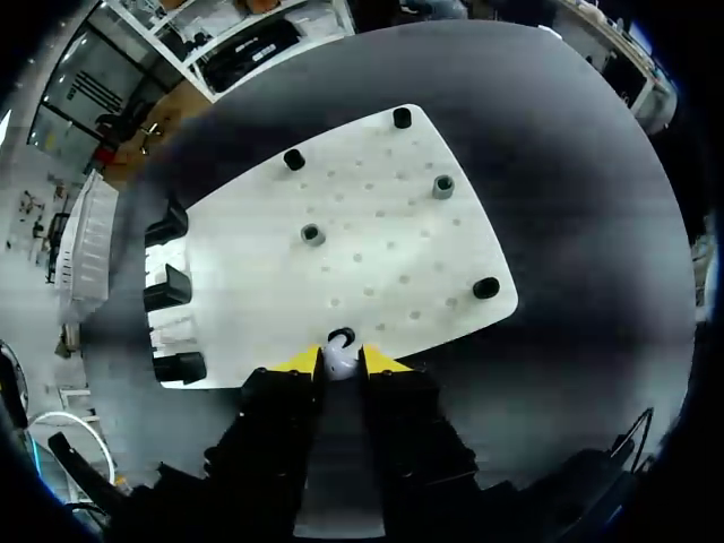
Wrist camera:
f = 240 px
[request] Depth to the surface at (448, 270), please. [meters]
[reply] Approximately 0.122 meters.
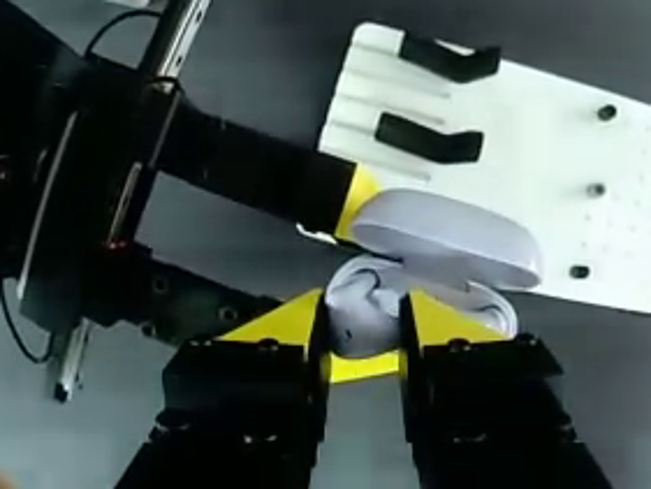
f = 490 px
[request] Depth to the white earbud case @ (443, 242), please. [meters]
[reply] Approximately 0.111 meters.
